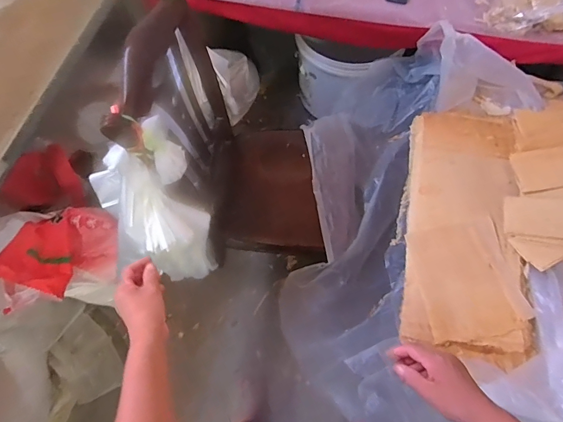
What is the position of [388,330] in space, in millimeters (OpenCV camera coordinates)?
(321, 360, 1109)

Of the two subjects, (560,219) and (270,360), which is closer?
(560,219)

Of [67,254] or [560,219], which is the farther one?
[67,254]

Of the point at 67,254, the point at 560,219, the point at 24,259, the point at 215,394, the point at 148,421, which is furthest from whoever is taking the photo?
the point at 215,394

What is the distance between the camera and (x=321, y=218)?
1.12 m

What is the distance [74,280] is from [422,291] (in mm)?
1052

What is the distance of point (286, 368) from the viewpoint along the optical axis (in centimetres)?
121.8

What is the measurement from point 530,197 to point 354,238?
0.47 metres

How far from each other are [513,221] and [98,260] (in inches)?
49.52

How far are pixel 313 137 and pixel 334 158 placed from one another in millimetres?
94

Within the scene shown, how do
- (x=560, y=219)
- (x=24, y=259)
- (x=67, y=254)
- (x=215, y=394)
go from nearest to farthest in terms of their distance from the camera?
(x=560, y=219) → (x=24, y=259) → (x=67, y=254) → (x=215, y=394)

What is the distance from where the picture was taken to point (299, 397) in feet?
3.89

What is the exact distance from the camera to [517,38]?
3.918 ft

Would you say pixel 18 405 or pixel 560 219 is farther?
pixel 18 405

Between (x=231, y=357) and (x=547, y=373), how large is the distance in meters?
0.91

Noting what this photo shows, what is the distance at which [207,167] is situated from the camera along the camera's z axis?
1.05 metres

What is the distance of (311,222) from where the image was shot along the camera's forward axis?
3.782 feet

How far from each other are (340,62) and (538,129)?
0.74 metres

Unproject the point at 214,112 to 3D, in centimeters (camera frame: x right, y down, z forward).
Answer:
(-20.2, -29.7, 111.7)

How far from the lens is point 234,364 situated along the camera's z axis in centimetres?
128.3

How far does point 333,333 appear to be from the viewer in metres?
1.18

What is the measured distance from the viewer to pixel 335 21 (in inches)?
52.66

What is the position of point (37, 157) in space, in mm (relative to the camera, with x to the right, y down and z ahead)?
(-905, -199, 1376)
